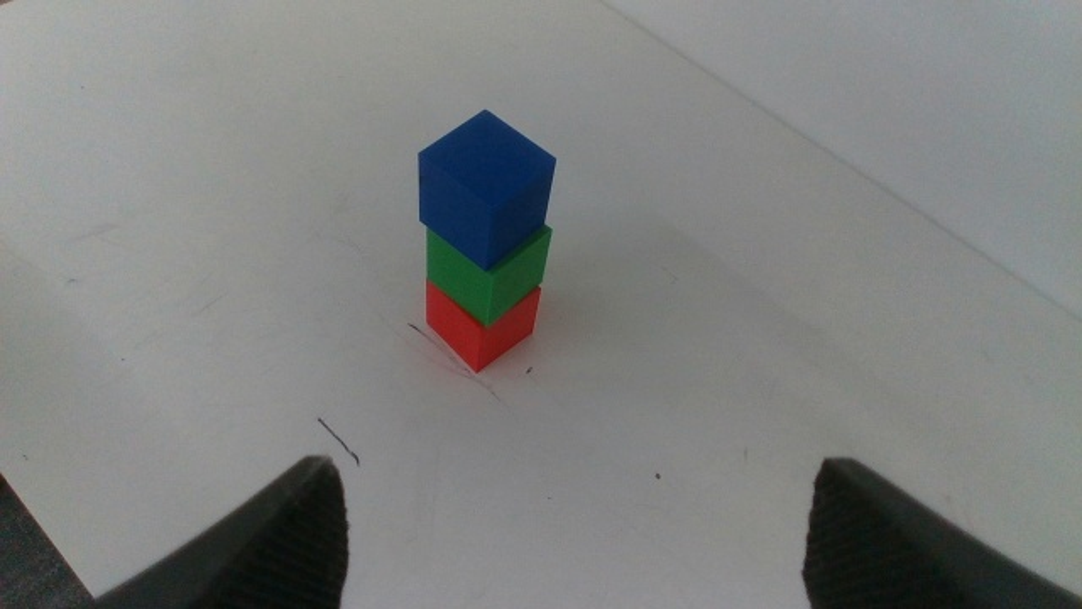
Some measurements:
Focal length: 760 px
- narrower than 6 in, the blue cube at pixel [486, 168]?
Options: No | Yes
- Yes
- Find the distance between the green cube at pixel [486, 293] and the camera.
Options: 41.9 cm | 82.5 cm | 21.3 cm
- 41.9 cm
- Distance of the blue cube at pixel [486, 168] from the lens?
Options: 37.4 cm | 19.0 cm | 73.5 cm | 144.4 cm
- 37.4 cm
